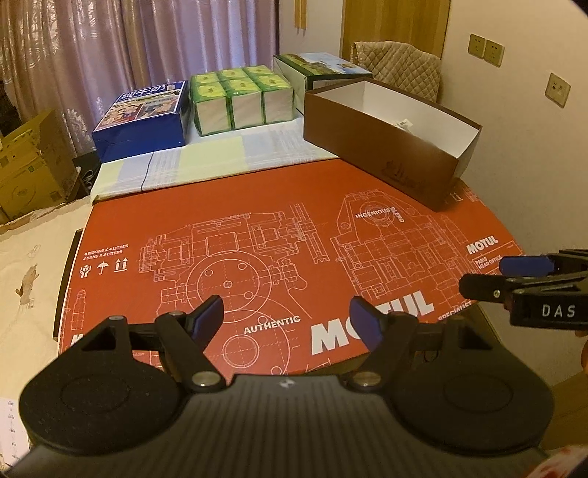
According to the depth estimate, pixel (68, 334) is 10.8 in from the camera.
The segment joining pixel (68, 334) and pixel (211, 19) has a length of 62.3 in.
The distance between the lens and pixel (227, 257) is 14.9 in.
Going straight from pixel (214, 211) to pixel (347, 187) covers 9.4 in.
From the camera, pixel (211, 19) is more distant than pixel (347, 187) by 25.2 in.
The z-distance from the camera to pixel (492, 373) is 2.0 in.
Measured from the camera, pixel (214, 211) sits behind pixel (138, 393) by 15.5 in.
